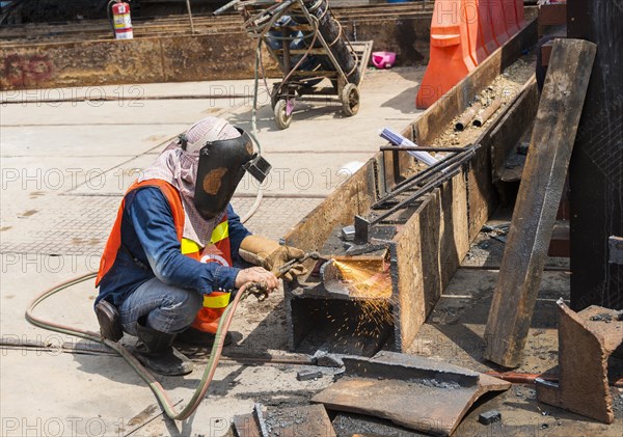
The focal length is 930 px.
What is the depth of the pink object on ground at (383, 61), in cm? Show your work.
Endpoints: (371, 59), (396, 59)
Real size ≈ 37.1 cm
Size in the image = 396 − 371 = 25 px
Distance = focal length × real size ÷ size in the image = 930 × 37.1 ÷ 25 = 1380.1 cm
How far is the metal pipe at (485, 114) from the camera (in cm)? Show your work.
Endpoints: (473, 126), (500, 98)
Real size ≈ 35.5 cm
Size in the image = √((500 − 473)² + (126 − 98)²) = 39 px
Distance = focal length × real size ÷ size in the image = 930 × 35.5 ÷ 39 = 846.5 cm
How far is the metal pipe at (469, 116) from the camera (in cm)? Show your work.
Endpoints: (478, 102), (456, 131)
Real size ≈ 32.6 cm
Size in the image = √((478 − 456)² + (131 − 102)²) = 36 px
Distance = focal length × real size ÷ size in the image = 930 × 32.6 ÷ 36 = 842.2 cm
